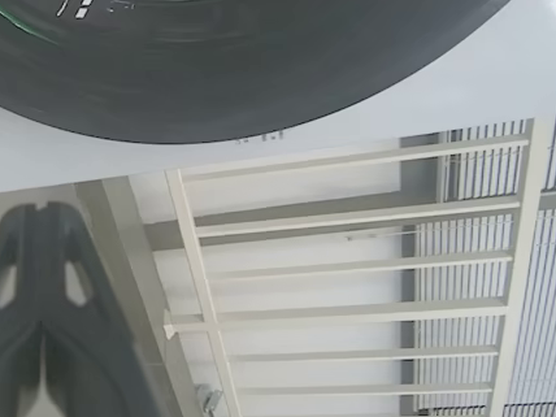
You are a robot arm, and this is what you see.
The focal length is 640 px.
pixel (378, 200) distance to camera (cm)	178.3
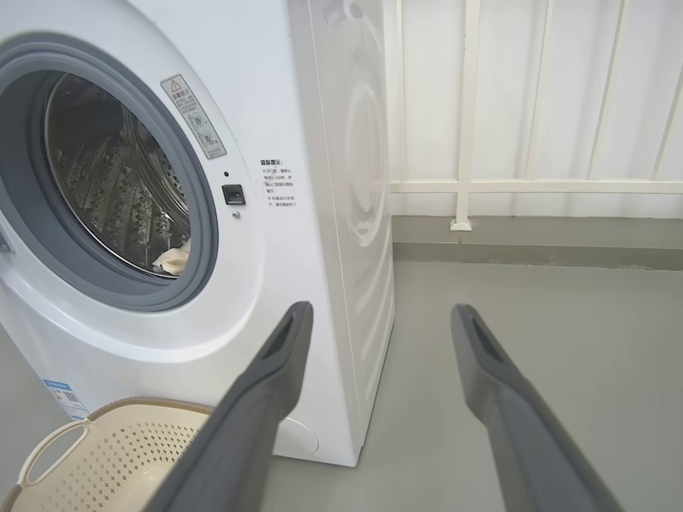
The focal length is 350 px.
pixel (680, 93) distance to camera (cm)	80.5
